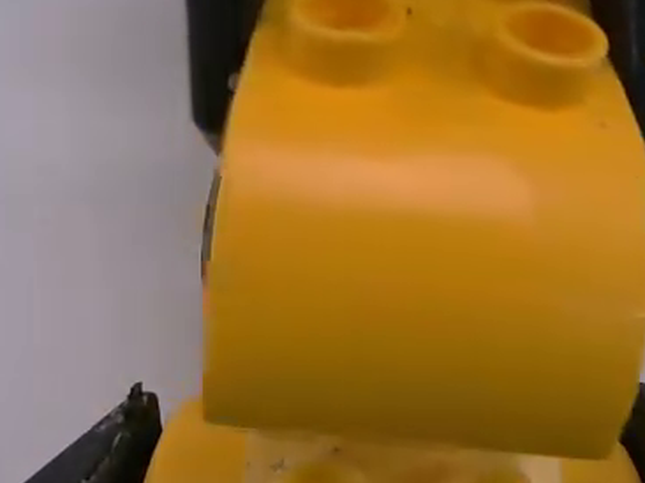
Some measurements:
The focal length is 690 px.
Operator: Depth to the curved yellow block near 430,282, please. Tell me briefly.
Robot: That's 5.1 cm.
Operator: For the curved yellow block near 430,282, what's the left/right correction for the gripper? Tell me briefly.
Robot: My estimate is 0.5 cm right.
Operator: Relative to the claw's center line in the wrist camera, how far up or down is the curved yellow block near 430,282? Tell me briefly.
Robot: A correction of 4.3 cm up.
